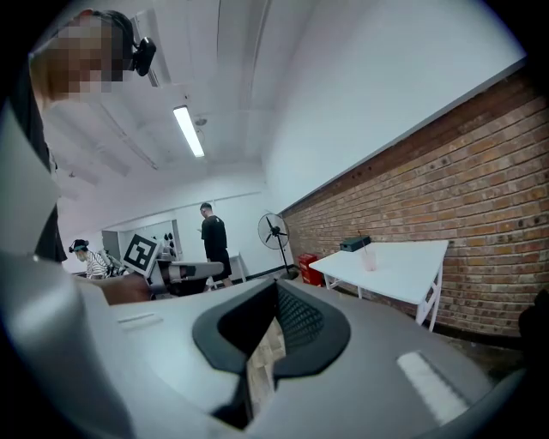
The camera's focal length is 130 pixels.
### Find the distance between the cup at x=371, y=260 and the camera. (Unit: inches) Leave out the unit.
22.4

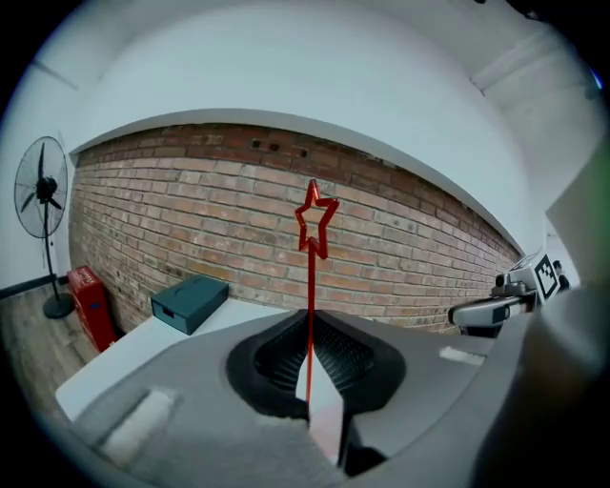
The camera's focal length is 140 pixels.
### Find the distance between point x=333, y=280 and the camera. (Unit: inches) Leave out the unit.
21.9

